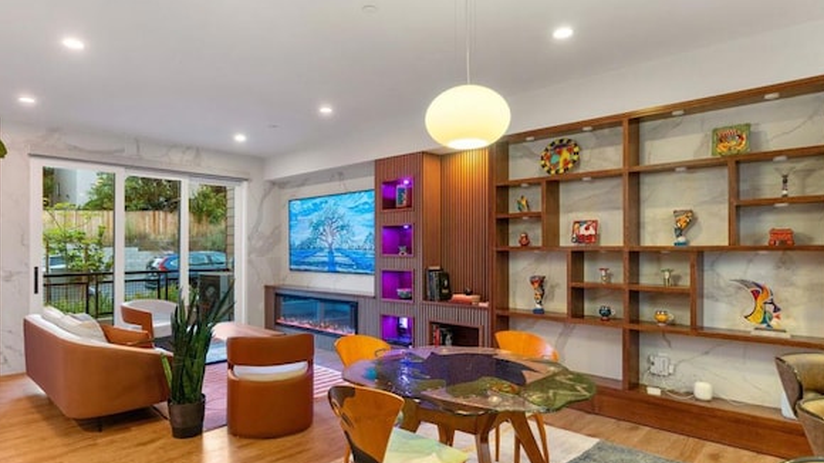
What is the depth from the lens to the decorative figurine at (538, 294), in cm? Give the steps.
Edge pixels: (537, 274), (537, 314)
Physical size parallel to the image plane ≈ 37.1 cm
Size in pixels = 314 − 274 = 40 px
Focal length ≈ 470 px
Depth = focal length × physical size / size in pixels = 470 × 37.1 / 40 = 435.9 cm
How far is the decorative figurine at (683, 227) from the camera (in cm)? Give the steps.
Edge pixels: (684, 209), (684, 246)
Physical size parallel to the image plane ≈ 29.1 cm
Size in pixels = 246 − 209 = 37 px
Depth = focal length × physical size / size in pixels = 470 × 29.1 / 37 = 369.6 cm
